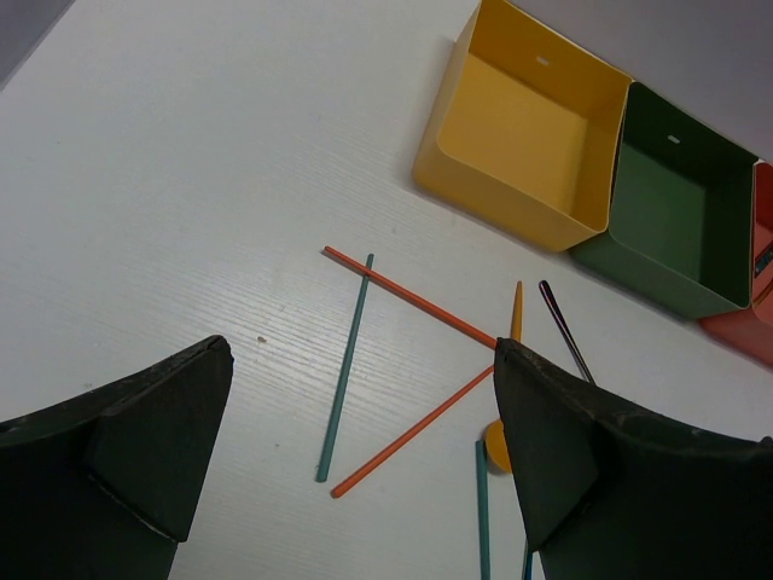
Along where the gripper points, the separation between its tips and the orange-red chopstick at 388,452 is 57 millimetres.
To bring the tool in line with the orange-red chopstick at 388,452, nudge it right.
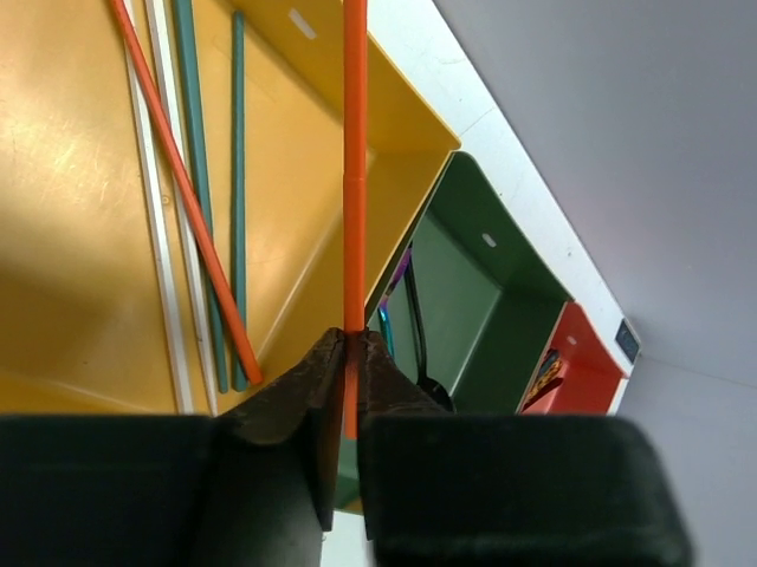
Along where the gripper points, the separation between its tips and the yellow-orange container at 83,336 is 28 millimetres.
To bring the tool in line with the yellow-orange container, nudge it left.
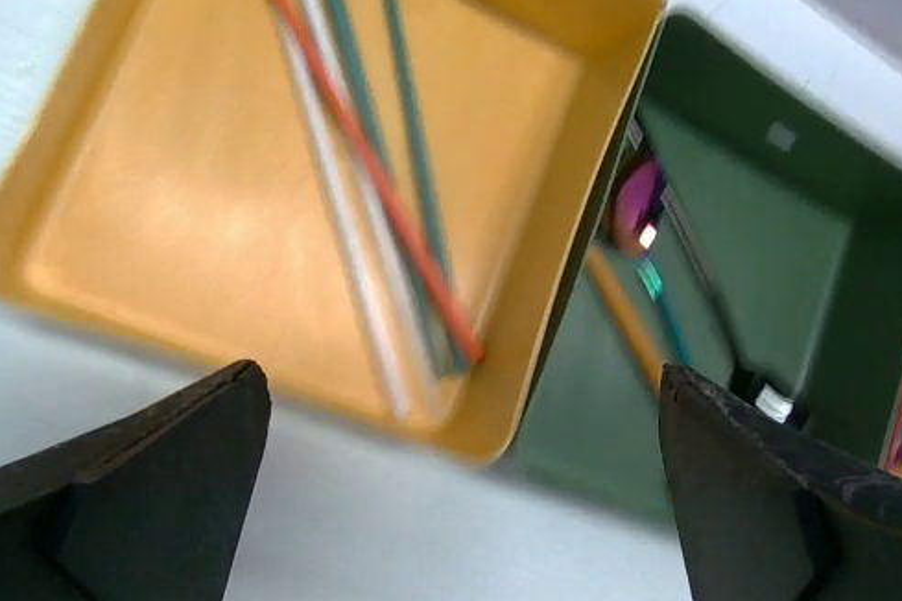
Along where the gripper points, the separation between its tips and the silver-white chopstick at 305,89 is 170 millimetres.
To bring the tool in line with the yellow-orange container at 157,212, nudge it left.
